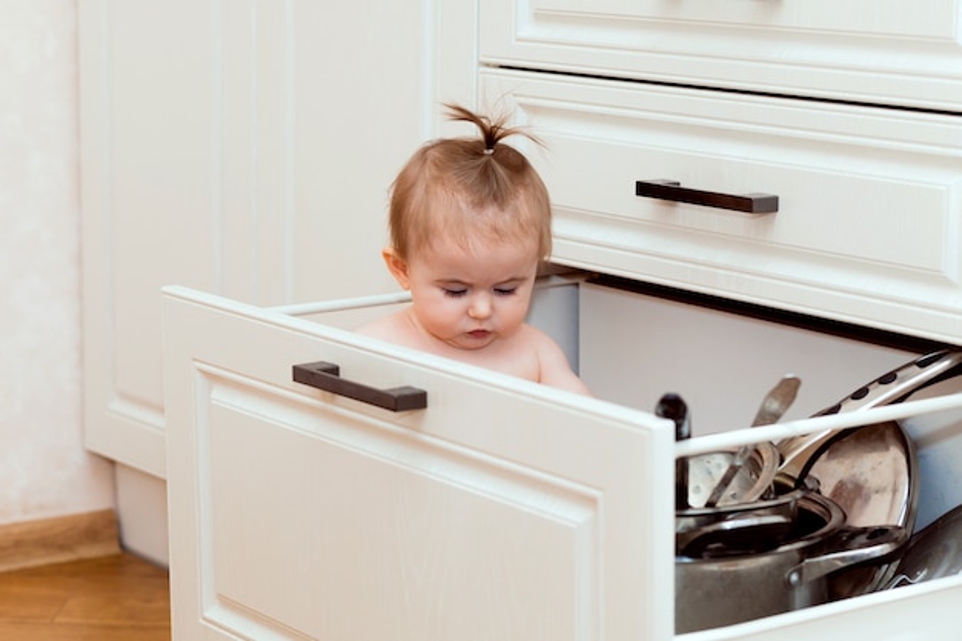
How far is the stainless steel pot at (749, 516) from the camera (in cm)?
207.5
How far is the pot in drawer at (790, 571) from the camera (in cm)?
205.6
